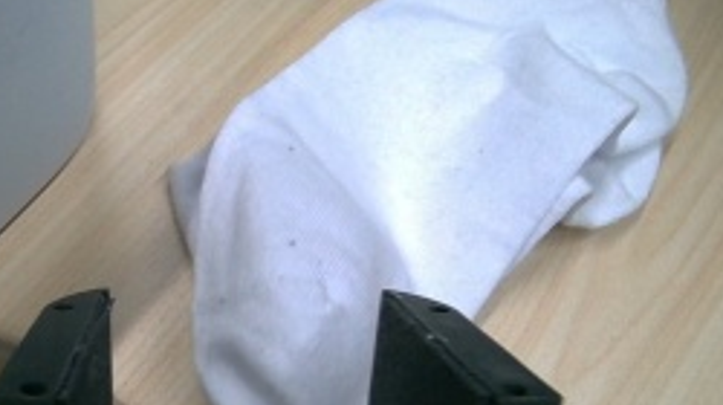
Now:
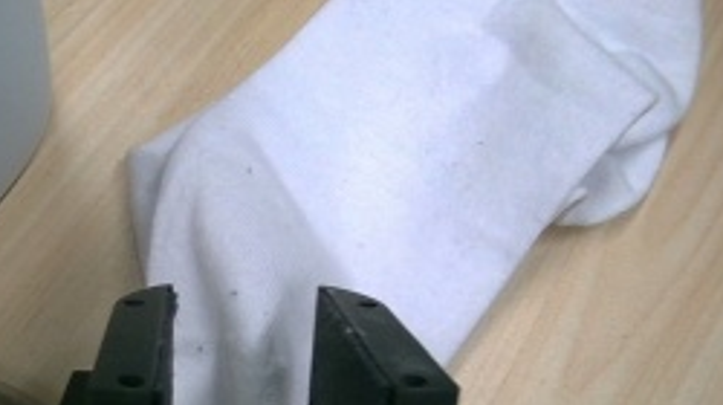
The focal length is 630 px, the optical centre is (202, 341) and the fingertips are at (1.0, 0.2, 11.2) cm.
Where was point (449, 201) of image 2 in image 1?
[453, 200]
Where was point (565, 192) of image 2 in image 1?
[557, 190]
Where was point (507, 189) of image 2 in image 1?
[504, 189]
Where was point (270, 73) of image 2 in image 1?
[300, 71]
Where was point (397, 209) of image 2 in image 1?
[407, 207]
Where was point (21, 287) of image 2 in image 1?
[58, 265]
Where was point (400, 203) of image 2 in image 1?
[410, 203]
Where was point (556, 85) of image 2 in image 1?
[546, 100]
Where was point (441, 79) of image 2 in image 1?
[444, 97]
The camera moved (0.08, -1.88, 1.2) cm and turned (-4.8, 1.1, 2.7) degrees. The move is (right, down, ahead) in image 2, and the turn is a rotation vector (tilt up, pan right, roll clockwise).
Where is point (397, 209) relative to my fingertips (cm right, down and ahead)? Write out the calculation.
In image 1: (407, 207)
Lens distortion: small
Without the rotation = (407, 207) rotated by (4.8, -1.1, -2.7) degrees = (390, 142)
Shift in y = 142 - 209 = -67 px
Pixels from centre = 142 - 341 = -199 px
Depth = (focal length * move down - pixels from centre * move ahead) / shift = (630 * (-1.88) - (-199) * 1.2) / (-67) = (-1184.4 - (-238.8)) / (-67) = -945.6 / (-67) = 14.1 cm
Right of the camera = (x - centre x) * depth / focal length = (397 - 202) * 14.1 / 630 = 4.4 cm
Down from the camera = (y - centre y) * depth / focal length = (209 - 341) * 14.1 / 630 = -3.0 cm
Offset = (right, down, depth) - fingertips = (4.4, -3.0, 14.1) - (1.0, 0.2, 11.2) = (3.4, -3.2, 2.9) cm
Between the fingers? no
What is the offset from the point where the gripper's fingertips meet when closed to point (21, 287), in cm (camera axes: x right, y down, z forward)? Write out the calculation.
In image 1: (58, 265)
Lens distortion: small
Without the rotation = (58, 265) rotated by (4.8, -1.1, -2.7) degrees = (38, 218)
Shift in y = 218 - 287 = -69 px
Pixels from centre = 218 - 341 = -123 px
Depth = (focal length * move down - pixels from centre * move ahead) / shift = (630 * (-1.88) - (-123) * 1.2) / (-69) = (-1184.4 - (-147.6)) / (-69) = -1036.8 / (-69) = 15.0 cm
Right of the camera = (x - centre x) * depth / focal length = (21 - 202) * 15.0 / 630 = -4.3 cm
Down from the camera = (y - centre y) * depth / focal length = (287 - 341) * 15.0 / 630 = -1.3 cm
Offset = (right, down, depth) - fingertips = (-4.3, -1.3, 15.0) - (1.0, 0.2, 11.2) = (-5.3, -1.5, 3.8) cm
Between the fingers? no
